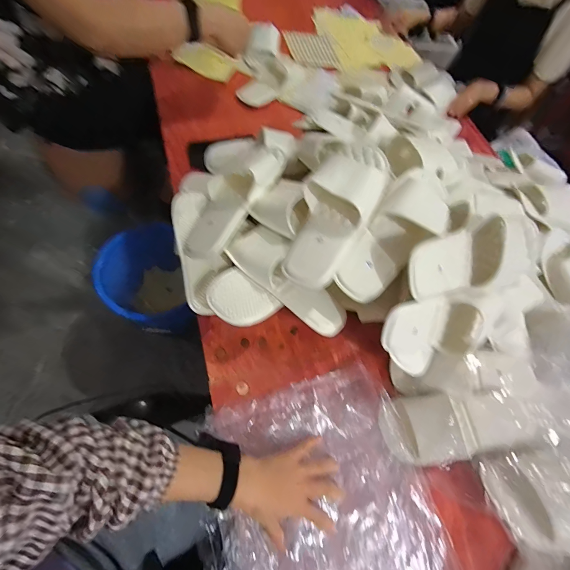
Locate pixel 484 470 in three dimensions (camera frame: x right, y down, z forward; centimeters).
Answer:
(30.5, 28.4, 47.2)

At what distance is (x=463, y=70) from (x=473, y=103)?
0.252 m

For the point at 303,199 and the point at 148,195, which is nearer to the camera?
the point at 303,199

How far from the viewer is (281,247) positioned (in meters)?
0.521

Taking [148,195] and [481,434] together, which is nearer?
[481,434]

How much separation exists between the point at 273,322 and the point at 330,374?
0.132 m

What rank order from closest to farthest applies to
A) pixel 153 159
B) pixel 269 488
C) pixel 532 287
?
pixel 269 488
pixel 532 287
pixel 153 159

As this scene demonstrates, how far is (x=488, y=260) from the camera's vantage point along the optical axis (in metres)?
0.479

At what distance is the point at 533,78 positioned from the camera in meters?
0.941

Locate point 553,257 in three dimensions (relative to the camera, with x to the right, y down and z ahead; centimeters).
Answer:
(53.7, -5.5, 61.6)

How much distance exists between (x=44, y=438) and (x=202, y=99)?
81.4 cm

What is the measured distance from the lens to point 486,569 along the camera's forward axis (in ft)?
1.452

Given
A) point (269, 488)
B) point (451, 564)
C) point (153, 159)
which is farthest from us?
point (153, 159)

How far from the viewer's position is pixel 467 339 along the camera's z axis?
1.607ft

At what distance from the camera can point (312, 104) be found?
0.892 metres

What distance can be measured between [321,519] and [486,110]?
1.422m

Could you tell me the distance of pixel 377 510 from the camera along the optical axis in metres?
0.449

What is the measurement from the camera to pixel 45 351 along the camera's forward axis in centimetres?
93.4

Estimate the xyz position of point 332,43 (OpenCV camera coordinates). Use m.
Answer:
(0.153, -0.774, 0.985)

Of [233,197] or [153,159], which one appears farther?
[153,159]

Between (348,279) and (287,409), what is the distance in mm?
227

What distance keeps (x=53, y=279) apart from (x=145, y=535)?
993mm

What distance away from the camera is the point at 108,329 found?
990 millimetres
